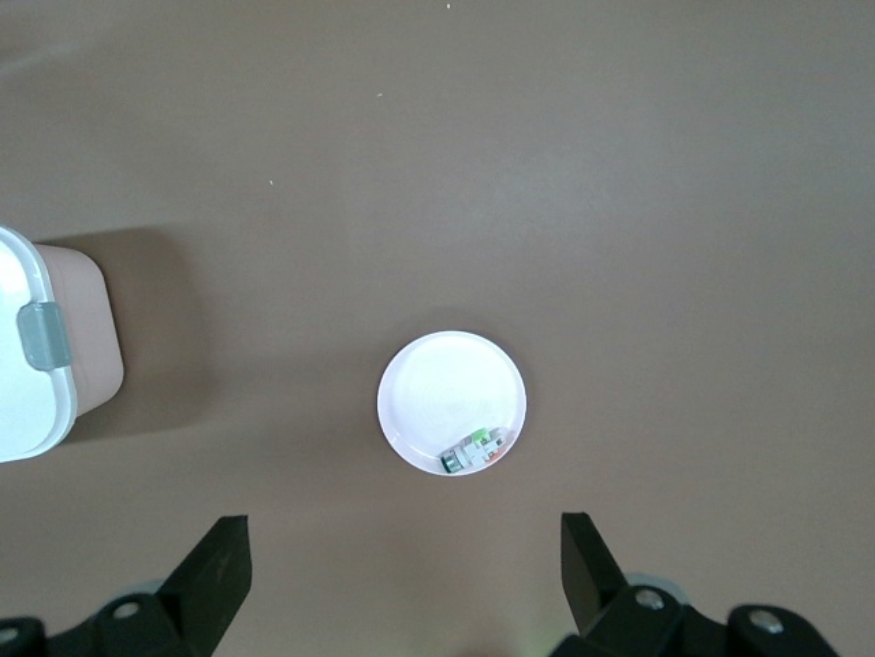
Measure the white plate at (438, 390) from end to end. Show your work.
True span ≈ 18.8 cm
Endpoints: (376, 403), (527, 403)
Apparent span = 527 - 376 = 151 px
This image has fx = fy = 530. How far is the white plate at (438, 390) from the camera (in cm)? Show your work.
Distance from the camera = focal length × true span / apparent span = 530 × 18.8 / 151 = 66.0 cm
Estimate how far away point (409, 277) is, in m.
0.657
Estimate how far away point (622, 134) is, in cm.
63.5
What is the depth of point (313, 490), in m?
0.690
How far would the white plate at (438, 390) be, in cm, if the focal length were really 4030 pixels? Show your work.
Distance from the camera = focal length × true span / apparent span = 4030 × 18.8 / 151 = 501.7 cm
